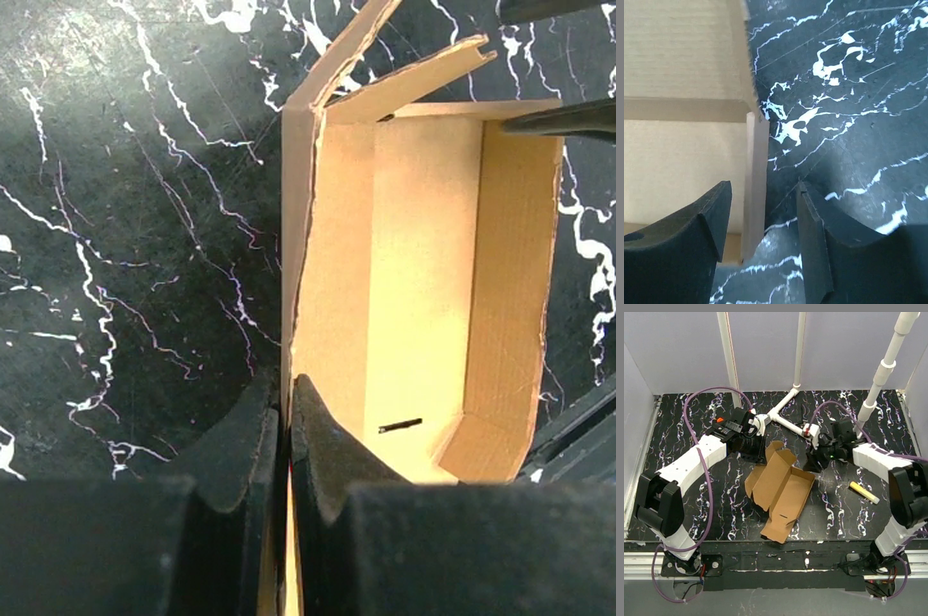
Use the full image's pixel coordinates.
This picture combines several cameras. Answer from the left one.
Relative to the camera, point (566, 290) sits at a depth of 35.8 cm.
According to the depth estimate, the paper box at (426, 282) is 30.7 cm from the camera.
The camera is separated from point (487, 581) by 3.0 cm.
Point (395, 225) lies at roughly 28.9 cm from the camera.
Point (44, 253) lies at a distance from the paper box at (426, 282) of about 19.2 cm.
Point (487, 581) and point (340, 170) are 24.9 cm apart.
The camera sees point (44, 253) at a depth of 22.7 cm.
